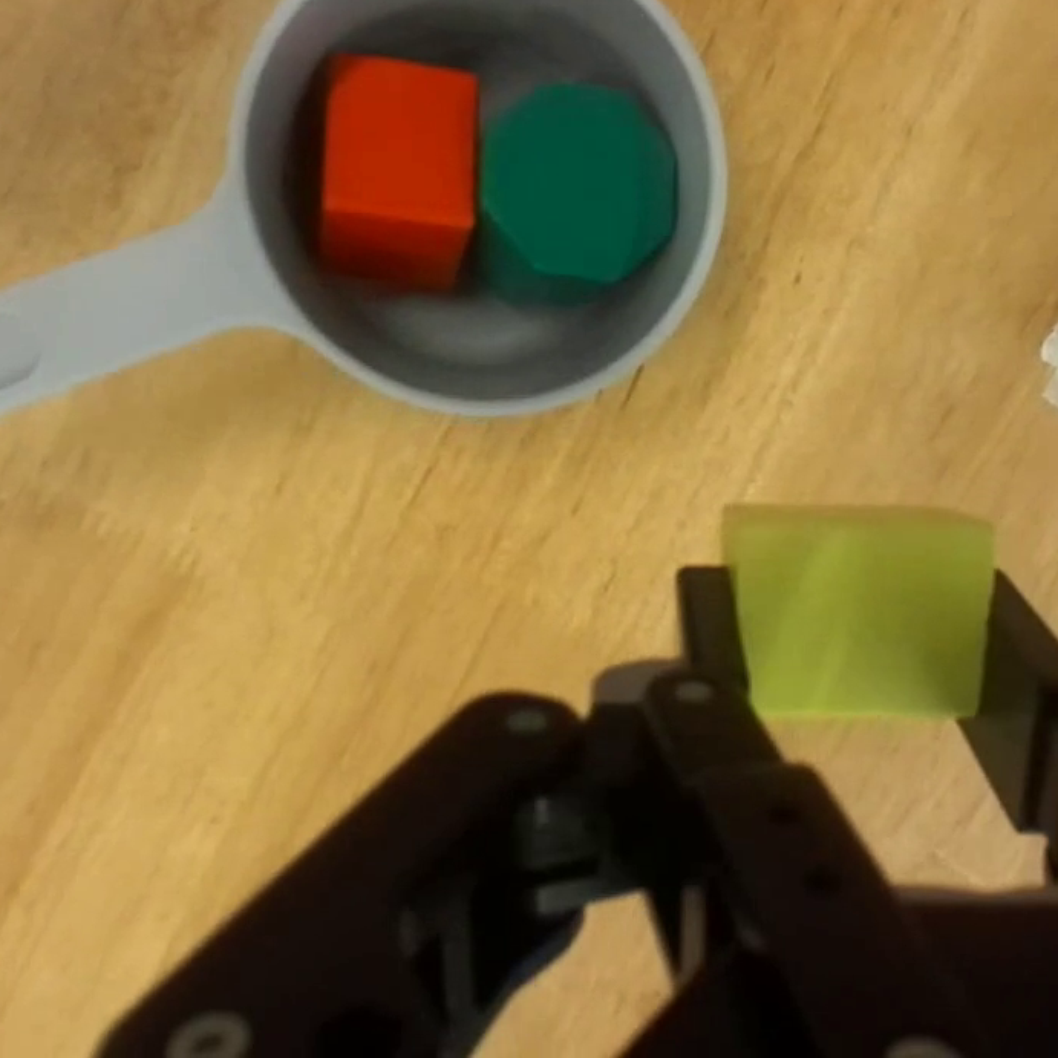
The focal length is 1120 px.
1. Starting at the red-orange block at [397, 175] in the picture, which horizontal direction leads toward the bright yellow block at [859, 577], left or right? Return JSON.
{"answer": "right"}
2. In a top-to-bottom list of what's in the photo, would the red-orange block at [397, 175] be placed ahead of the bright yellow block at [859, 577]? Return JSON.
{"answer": "yes"}
